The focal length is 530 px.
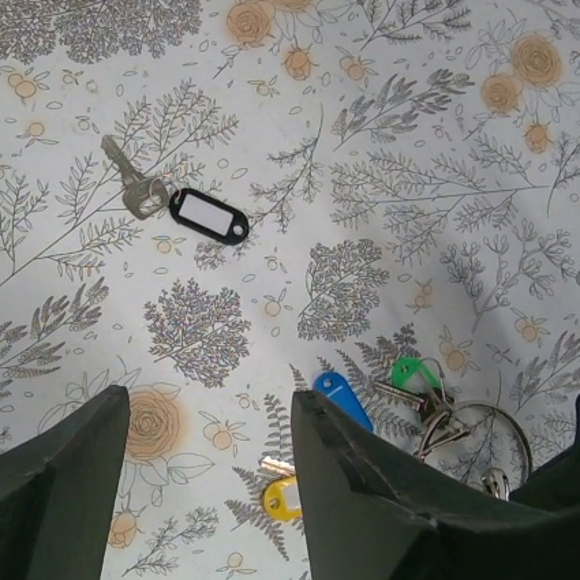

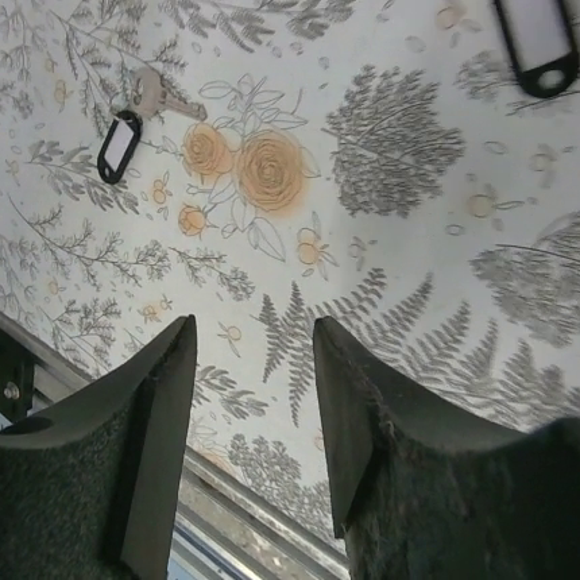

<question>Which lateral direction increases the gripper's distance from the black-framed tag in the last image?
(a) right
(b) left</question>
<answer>(a) right</answer>
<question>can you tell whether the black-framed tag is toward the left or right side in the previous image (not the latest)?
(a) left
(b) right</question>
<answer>(a) left</answer>
